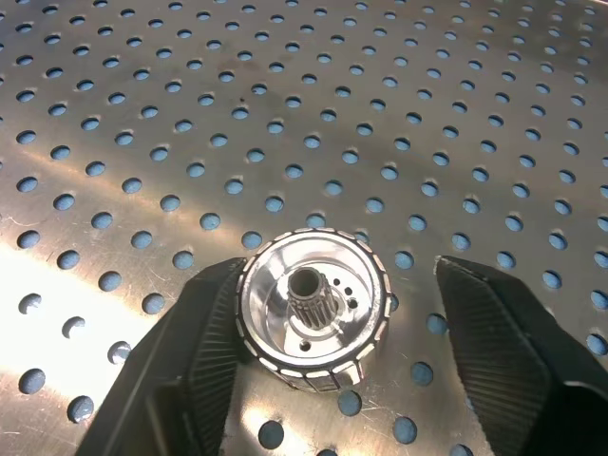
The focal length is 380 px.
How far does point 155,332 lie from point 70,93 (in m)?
0.14

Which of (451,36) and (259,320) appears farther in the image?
(451,36)

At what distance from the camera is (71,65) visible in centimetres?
16.7

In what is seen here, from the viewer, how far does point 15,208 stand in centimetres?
12.9

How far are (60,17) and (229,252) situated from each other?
0.16 m

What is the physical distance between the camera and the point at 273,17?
0.636 ft

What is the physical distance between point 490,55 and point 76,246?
0.682ft

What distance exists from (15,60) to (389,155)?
171 mm

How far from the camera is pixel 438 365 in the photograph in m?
0.11

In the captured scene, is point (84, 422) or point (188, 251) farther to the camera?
point (188, 251)

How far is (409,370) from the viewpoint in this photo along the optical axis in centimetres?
10.8

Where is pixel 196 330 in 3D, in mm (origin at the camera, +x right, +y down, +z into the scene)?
(-19, 20, 70)

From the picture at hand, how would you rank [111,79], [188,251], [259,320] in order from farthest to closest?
[111,79]
[188,251]
[259,320]

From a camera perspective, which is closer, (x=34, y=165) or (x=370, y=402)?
(x=370, y=402)

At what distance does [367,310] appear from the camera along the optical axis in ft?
0.31

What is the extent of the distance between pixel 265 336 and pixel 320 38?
0.507 feet

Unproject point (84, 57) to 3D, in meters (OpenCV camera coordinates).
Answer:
(-0.097, -0.077, 0.170)

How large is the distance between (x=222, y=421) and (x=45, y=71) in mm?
169

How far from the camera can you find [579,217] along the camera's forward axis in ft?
0.47

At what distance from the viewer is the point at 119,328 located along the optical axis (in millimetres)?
109

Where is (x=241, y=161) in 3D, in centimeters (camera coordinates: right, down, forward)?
(-2.1, -2.5, 14.5)

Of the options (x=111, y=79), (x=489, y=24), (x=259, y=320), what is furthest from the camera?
(x=489, y=24)

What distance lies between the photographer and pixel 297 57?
0.583 feet
